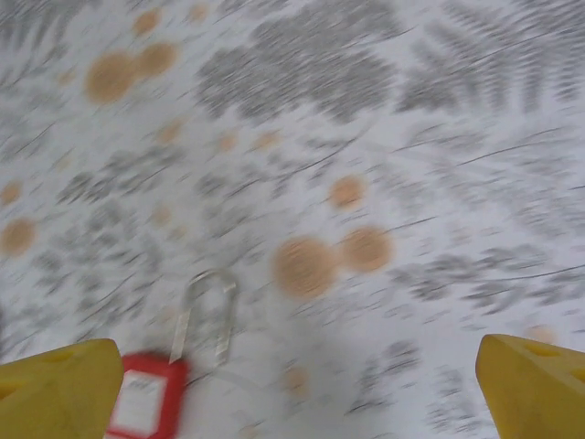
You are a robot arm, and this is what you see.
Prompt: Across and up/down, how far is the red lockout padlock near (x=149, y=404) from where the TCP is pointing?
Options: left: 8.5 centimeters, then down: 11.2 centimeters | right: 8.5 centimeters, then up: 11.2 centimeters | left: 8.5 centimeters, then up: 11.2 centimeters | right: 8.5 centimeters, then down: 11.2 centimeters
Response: left: 8.5 centimeters, then down: 11.2 centimeters

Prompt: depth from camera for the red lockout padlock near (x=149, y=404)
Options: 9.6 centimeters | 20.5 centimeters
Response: 20.5 centimeters

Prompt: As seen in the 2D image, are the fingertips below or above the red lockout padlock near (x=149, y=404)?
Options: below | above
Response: above

